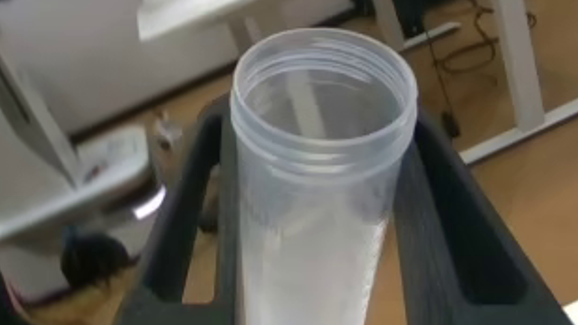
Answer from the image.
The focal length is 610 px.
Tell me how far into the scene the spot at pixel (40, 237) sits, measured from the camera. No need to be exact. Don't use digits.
one hundred eighty-three centimetres
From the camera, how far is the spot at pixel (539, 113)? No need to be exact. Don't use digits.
one hundred seventy-four centimetres
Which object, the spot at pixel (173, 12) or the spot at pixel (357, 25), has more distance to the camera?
the spot at pixel (357, 25)
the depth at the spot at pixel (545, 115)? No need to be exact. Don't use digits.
one hundred seventy-nine centimetres
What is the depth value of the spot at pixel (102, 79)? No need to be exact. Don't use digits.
three hundred ten centimetres
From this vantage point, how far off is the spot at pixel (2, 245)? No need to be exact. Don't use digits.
one hundred eighty centimetres
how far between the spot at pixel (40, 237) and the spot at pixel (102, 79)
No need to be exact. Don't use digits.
one hundred forty-five centimetres
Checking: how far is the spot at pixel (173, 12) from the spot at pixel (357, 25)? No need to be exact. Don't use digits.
one hundred eighty-five centimetres
